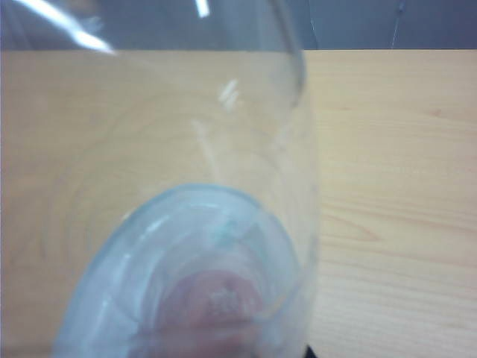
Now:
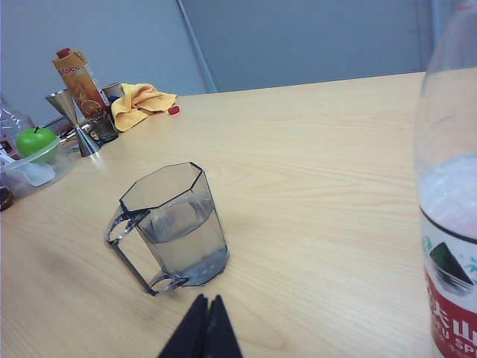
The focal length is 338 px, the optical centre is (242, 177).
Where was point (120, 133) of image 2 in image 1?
out of view
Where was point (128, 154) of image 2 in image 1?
out of view
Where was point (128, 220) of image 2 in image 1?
out of view
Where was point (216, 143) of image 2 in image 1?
out of view
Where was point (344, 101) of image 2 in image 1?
[150, 78]
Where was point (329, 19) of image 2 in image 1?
out of view
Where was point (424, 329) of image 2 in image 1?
out of view
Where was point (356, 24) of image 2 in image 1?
out of view
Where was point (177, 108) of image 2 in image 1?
out of view
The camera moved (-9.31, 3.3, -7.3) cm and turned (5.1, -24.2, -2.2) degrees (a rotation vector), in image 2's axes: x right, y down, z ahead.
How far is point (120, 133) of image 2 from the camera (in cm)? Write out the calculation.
Match in image 1: out of view, so can't triangulate
Depth ~ 95.6 cm
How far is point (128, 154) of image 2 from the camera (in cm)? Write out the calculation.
Match in image 1: out of view, so can't triangulate
Depth ~ 77.1 cm
